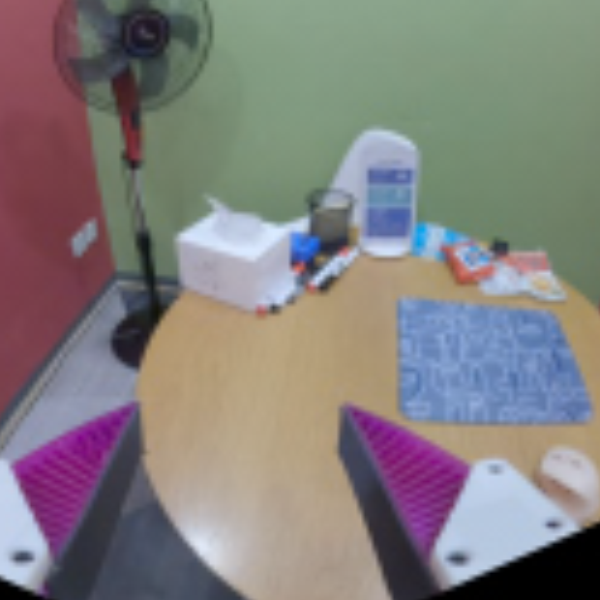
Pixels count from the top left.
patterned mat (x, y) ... (x=476, y=355)
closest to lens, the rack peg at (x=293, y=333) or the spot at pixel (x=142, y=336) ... no rack peg in this image
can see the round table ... 1
